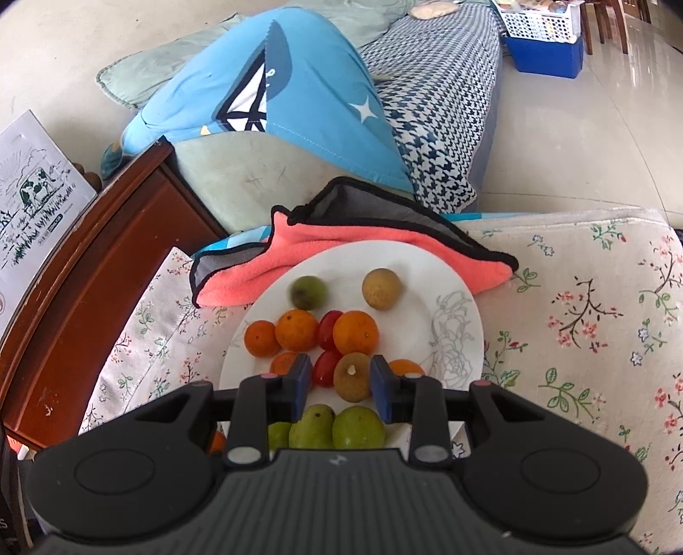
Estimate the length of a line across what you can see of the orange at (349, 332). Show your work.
True size ~ 3.0 cm
Edges: (332, 332), (378, 333)
Apparent size = sqrt((378 - 332)**2 + (333 - 332)**2) = 46 px
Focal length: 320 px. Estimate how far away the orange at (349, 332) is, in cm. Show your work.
Distance from the camera = focal length * true size / apparent size = 320 * 3.0 / 46 = 20.9 cm
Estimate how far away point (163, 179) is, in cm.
39.6
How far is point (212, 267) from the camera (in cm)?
35.0
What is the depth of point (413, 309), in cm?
21.6
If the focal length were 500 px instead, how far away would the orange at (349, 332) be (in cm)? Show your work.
Distance from the camera = focal length * true size / apparent size = 500 * 3.0 / 46 = 32.6 cm
